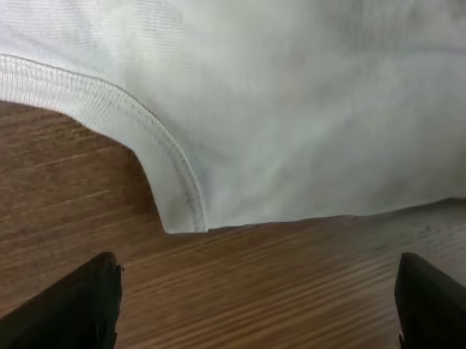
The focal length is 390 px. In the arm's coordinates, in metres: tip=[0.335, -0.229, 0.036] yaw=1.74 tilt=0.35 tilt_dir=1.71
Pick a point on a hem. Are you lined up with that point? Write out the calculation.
Hem: at (165, 157)
Spot straight below the gripper: (214, 173)
Error right in the image ≈ -0.017 m
Error up in the image ≈ 0.010 m
Image right, in the arm's axes = (cos(yaw), sin(yaw)) = (cos(1.74), sin(1.74)) = (-0.168, 0.986)
Image up, in the arm's axes = (-sin(yaw), cos(yaw)) = (-0.986, -0.168)
Move = error right × image right + error up × image up = -0.017 × (-0.168, 0.986) + 0.010 × (-0.986, -0.168) = (-0.007, -0.018) m
Goal = tip + move = (0.335, -0.229) + (-0.007, -0.018) = (0.328, -0.247) m
Length of the move = √((-0.007)² + (-0.018)²) = 0.019 m
Lined up (within 0.02 m)? 0.019 < 0.02, so yes
